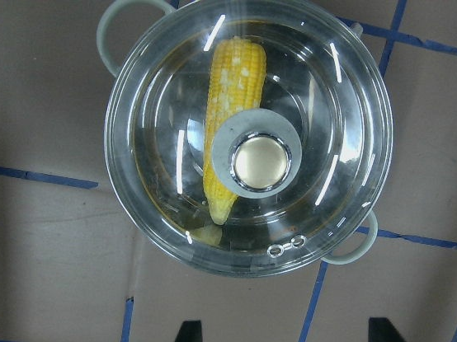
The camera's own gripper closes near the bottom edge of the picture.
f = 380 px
Operator: How far should the hand move laterally to line up with the corn @ <240, 59> in cm? Tell me briefly.
Robot: 2.6 centimetres to the left.
Operator: Forward distance along the tool axis, fingertips to the corn @ <240, 59> in cm? Tell me briefly.
Robot: 19.2 centimetres.
Operator: up or down, end-effector frame, gripper line to the corn @ <240, 59>, how far
(Unit: cm) Answer in a sentence.
Robot: Go 16.3 centimetres up.
